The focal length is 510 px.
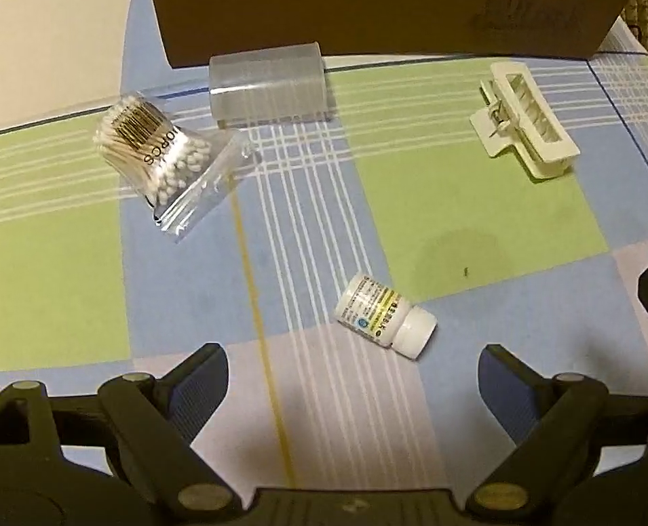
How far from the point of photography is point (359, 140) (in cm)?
31.4

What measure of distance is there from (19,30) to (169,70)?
163 millimetres

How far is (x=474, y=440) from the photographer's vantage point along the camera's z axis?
0.797 ft

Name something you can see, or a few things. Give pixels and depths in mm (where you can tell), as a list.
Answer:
- checked tablecloth [28,274]: 266 mm
- clear plastic container [269,95]
- white hair clip [530,129]: 292 mm
- little white pill bottle [386,327]: 243 mm

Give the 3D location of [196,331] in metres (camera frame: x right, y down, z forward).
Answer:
(-0.067, 0.037, 0.260)

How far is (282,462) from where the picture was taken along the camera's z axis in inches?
9.29

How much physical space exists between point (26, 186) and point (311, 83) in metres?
0.20

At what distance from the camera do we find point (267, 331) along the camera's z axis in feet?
0.86

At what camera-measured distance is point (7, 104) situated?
312mm

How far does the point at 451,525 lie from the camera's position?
0.06 m

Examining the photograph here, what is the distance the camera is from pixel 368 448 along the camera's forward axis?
24.0cm

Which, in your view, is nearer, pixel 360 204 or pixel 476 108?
pixel 360 204

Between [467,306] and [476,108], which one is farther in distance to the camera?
[476,108]

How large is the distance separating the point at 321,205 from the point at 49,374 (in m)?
0.18

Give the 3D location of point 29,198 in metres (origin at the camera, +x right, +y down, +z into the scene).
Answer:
(-0.190, -0.039, 0.285)

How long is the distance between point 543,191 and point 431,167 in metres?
0.08

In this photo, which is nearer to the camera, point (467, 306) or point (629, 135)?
point (467, 306)

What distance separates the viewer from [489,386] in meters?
0.13
